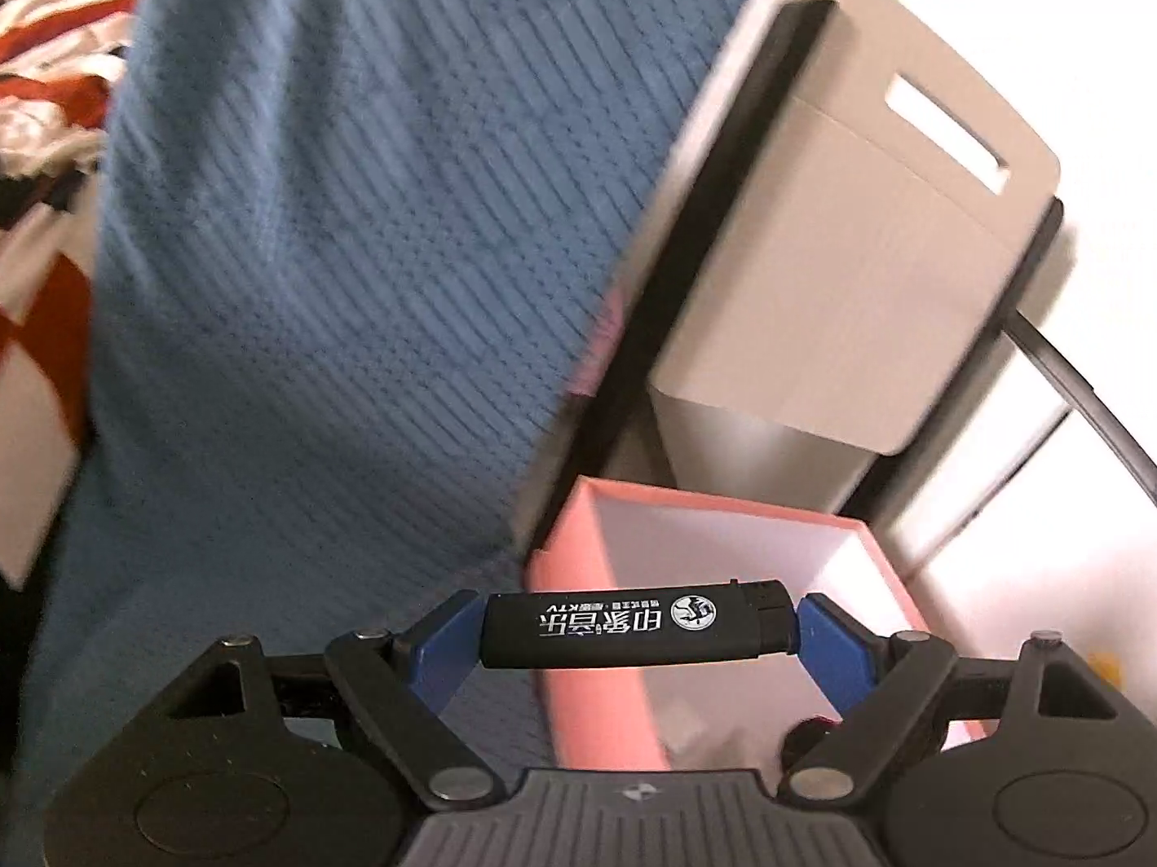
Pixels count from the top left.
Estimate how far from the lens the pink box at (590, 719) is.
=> Maybe 37.0 cm.
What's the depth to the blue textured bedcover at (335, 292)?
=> I'd estimate 33.2 cm.
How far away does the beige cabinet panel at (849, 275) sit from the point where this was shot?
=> Approximately 43.6 cm.
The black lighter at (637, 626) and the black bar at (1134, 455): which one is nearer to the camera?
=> The black lighter is nearer the lens.
